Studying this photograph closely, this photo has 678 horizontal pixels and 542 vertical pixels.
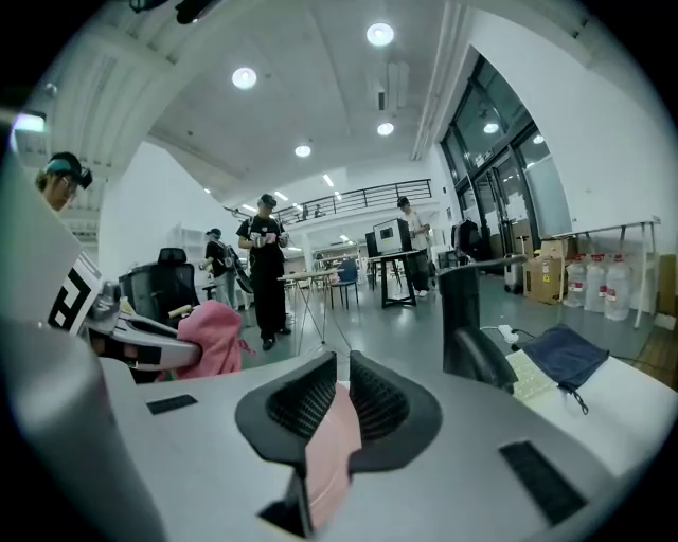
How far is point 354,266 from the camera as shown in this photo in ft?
8.557

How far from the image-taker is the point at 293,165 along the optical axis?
4.976 metres

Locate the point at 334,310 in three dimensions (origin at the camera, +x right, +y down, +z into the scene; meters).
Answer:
(-0.147, 0.578, 2.453)

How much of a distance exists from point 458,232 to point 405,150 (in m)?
3.718

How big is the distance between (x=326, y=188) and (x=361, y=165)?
157.9 cm

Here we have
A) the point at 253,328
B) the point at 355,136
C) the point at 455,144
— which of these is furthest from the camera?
the point at 355,136

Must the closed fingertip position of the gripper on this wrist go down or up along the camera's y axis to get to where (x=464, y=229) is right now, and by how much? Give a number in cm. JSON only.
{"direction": "up", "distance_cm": 117.3}

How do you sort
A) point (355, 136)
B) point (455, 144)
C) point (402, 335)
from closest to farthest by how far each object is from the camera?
point (402, 335)
point (455, 144)
point (355, 136)

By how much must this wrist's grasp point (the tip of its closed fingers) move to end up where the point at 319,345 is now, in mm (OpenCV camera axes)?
(-218, 616, 1298)

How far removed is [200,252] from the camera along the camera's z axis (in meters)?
2.619

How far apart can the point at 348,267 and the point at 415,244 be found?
113.8 centimetres

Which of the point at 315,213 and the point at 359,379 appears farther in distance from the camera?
the point at 315,213

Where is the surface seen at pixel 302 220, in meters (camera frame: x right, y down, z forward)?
(-1.466, -1.887, 5.442)

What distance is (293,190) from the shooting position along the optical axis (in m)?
5.568

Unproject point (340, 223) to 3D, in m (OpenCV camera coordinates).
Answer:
(-0.107, -1.727, 5.399)

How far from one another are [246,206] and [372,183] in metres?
4.583

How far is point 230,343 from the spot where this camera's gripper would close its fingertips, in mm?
157

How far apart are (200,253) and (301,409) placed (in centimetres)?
388.3

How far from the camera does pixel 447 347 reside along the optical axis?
15.0 cm

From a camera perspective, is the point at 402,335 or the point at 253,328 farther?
the point at 253,328

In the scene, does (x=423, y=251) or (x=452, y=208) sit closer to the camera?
(x=423, y=251)

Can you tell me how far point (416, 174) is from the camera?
16.370ft

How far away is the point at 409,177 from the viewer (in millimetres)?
5043

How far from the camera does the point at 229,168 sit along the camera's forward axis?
4.273 meters

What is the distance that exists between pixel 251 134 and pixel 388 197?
4798mm

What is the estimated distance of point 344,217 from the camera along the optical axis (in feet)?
17.576

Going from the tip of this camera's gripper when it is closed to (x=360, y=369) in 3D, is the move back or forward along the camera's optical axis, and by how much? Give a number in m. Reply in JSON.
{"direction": "back", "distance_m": 0.019}
